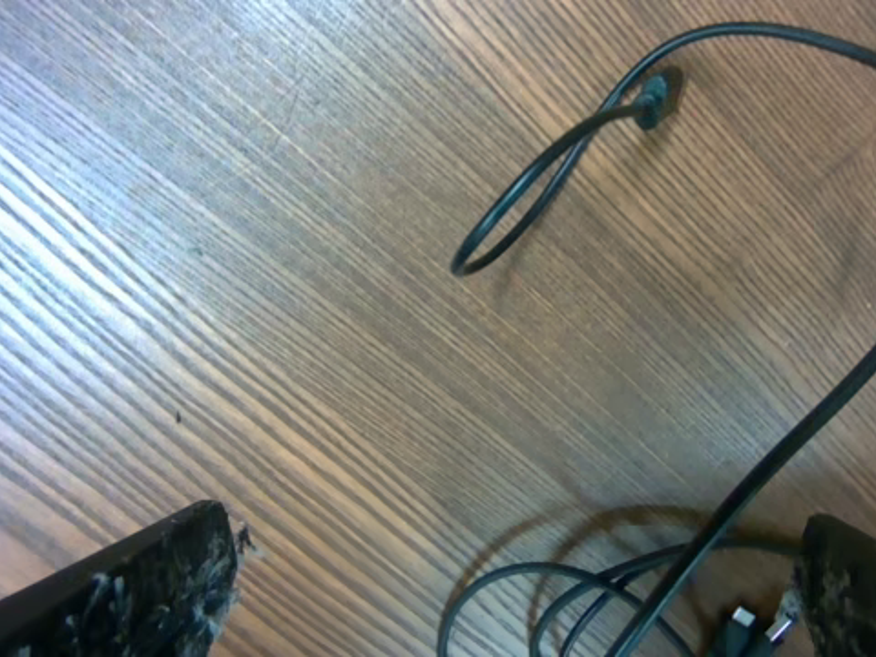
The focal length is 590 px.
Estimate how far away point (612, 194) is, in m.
0.201
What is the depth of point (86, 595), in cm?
6.5
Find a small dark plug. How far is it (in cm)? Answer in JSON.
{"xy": [661, 90], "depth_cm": 19.1}
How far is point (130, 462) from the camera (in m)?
0.219
